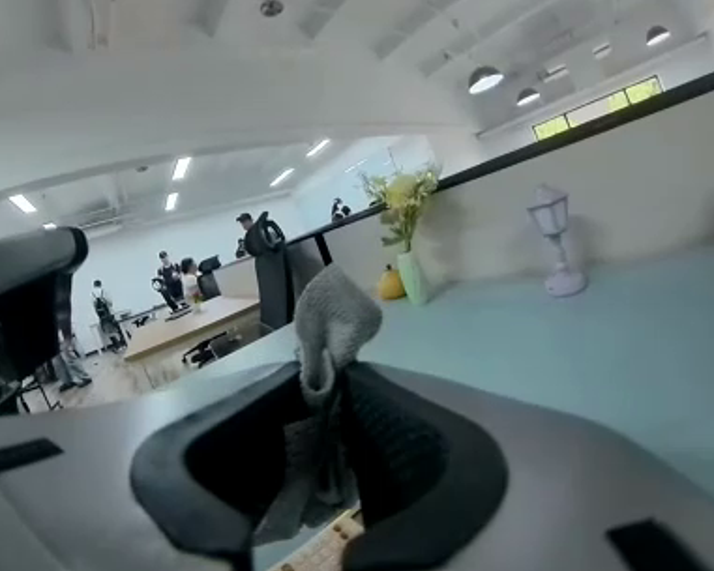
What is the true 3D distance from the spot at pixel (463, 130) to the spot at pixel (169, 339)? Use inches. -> ~249.5 in
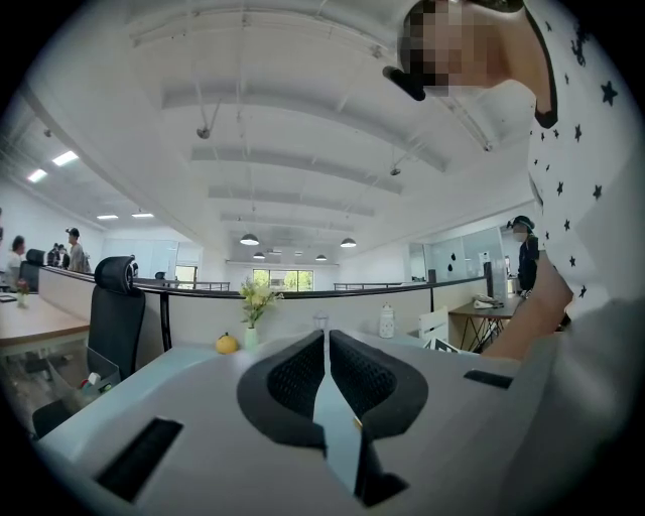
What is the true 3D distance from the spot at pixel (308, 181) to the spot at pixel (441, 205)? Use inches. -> ~135.6 in
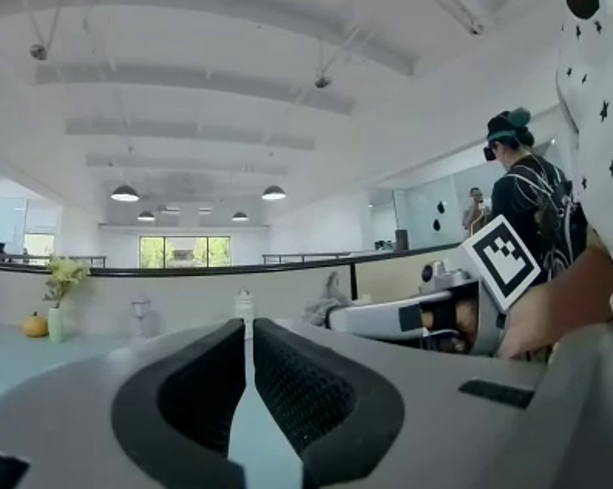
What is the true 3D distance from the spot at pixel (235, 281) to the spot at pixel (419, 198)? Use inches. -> ~208.1 in
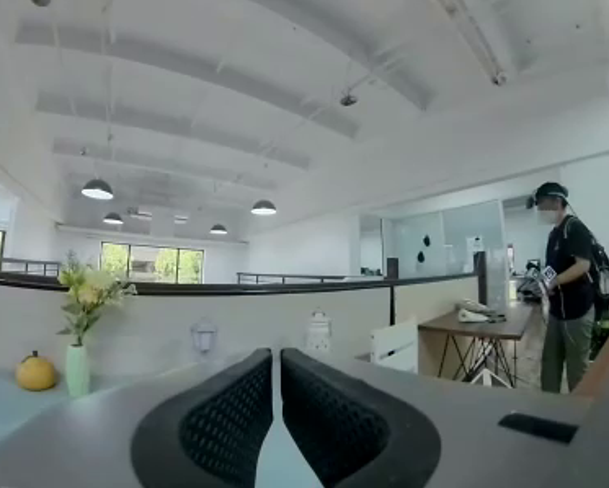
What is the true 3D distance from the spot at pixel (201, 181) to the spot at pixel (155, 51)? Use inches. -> ~140.6 in
